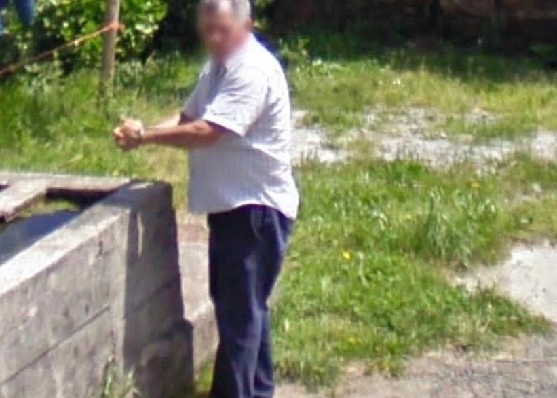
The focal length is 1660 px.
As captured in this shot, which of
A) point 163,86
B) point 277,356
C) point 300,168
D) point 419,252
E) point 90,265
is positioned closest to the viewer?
point 90,265

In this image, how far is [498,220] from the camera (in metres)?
8.46

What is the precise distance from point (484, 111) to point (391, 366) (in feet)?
14.6

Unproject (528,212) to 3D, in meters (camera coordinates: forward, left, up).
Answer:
(8.70, -1.29, -0.07)

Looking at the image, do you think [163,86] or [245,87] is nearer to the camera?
[245,87]

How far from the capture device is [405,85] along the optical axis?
11.6 m

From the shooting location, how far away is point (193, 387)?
636 cm

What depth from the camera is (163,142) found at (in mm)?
5681

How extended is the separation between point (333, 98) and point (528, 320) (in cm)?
416

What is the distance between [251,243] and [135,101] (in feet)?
16.9

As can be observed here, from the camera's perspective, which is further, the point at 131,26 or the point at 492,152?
the point at 131,26

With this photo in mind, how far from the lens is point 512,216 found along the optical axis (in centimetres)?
859

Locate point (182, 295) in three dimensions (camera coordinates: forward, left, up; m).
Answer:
(6.44, 0.37, -0.37)

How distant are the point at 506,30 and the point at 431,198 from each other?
169 inches

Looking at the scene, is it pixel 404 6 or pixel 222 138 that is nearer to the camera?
pixel 222 138

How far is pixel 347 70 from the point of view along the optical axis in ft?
39.5

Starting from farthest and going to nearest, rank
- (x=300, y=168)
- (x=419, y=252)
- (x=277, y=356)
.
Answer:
1. (x=300, y=168)
2. (x=419, y=252)
3. (x=277, y=356)

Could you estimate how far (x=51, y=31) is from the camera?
37.9 feet

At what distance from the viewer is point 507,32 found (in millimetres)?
12789

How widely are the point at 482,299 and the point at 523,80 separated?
4554mm

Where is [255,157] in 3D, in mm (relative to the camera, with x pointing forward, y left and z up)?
(5832, 81, 146)

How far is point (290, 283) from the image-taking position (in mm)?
7499

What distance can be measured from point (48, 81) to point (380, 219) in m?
3.58
